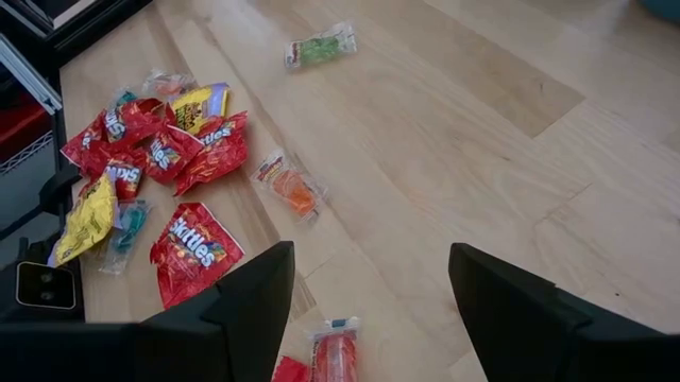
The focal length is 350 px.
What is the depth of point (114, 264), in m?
0.30
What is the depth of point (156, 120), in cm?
36.0
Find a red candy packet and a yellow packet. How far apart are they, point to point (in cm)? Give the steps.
Red candy packet: pixel (197, 250), depth ≈ 27.4 cm
Yellow packet: pixel (90, 219), depth ≈ 31.1 cm
Gap across the image ≈ 11.6 cm
Depth gap = 31.1 - 27.4 = 3.7 cm
Straight-line distance = √(gap across the image² + depth gap²) = √(11.6² + 3.7²) = 12.2 cm
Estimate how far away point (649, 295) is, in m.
0.18
